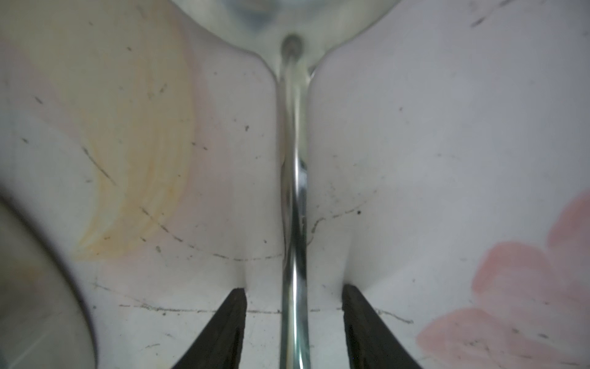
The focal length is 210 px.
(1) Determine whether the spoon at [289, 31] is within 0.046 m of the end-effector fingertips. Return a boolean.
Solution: false
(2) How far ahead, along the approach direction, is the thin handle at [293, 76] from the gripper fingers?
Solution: 1.6 cm
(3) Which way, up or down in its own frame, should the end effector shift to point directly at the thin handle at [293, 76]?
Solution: up
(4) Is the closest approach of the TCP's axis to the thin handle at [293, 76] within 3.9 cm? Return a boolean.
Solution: false
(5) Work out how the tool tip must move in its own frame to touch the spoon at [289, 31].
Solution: left: 0.1 cm, up: 9.8 cm, forward: 1.8 cm
